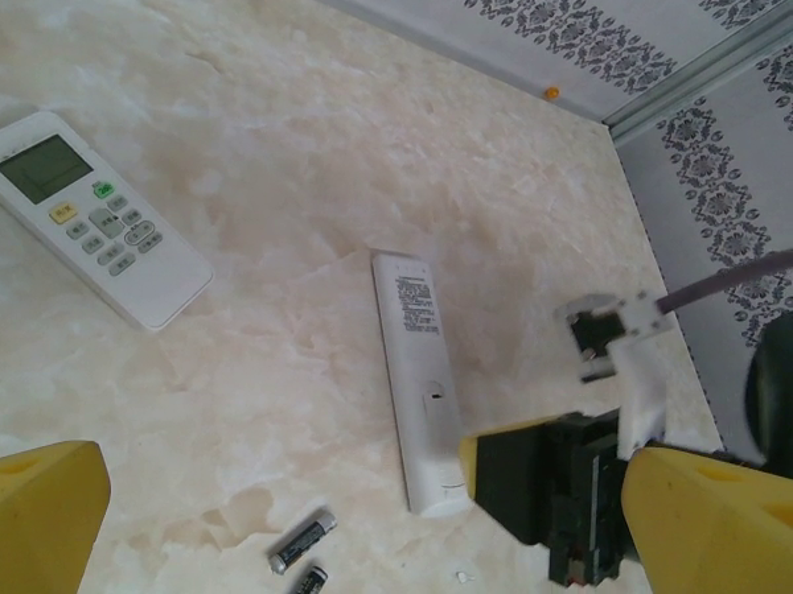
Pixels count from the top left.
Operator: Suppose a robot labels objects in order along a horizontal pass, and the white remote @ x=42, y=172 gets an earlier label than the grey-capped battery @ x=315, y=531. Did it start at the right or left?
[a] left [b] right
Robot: a
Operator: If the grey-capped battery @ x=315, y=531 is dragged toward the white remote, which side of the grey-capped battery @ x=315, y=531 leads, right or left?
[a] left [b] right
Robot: a
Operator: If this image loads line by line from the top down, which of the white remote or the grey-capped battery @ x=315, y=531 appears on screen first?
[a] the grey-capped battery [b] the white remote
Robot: b
